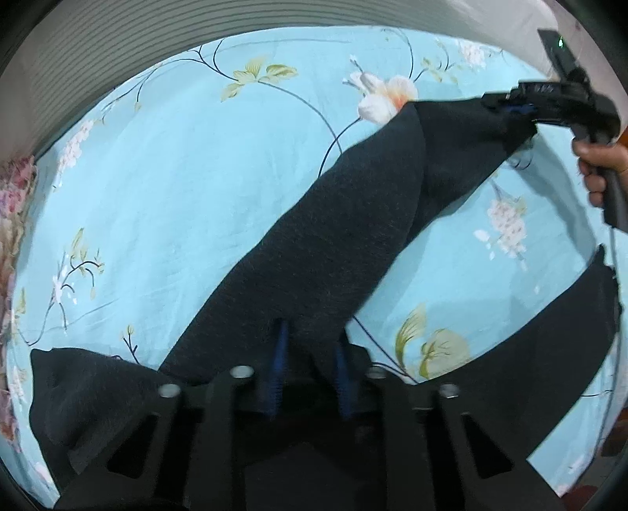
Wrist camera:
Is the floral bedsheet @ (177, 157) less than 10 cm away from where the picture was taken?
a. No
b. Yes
a
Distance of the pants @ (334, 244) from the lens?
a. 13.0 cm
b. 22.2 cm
a
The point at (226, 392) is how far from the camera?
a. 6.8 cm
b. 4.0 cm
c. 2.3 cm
a
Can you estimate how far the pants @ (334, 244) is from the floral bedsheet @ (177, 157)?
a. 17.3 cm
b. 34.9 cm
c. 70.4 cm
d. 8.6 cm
a
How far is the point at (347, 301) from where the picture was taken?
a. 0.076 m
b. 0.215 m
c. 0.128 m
c
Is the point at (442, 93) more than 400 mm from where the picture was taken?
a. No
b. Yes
a
